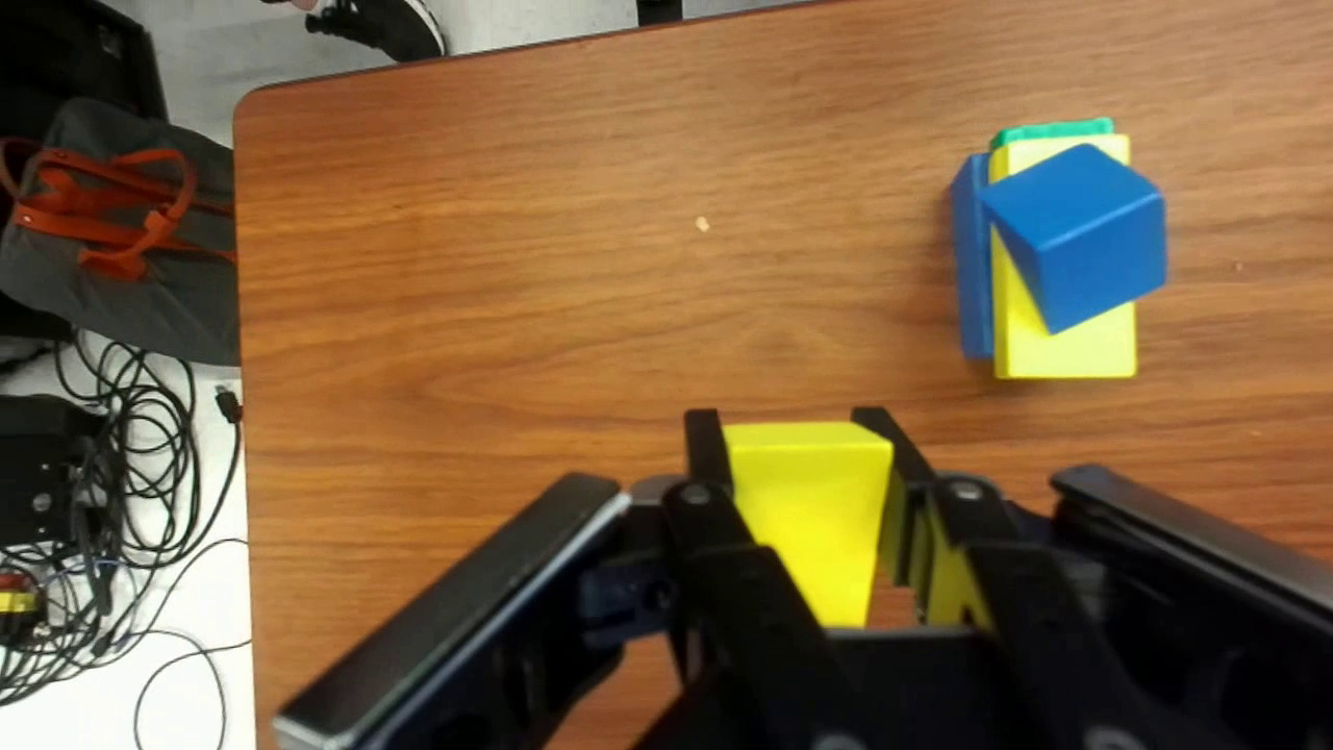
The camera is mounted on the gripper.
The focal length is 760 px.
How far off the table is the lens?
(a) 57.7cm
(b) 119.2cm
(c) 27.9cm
c
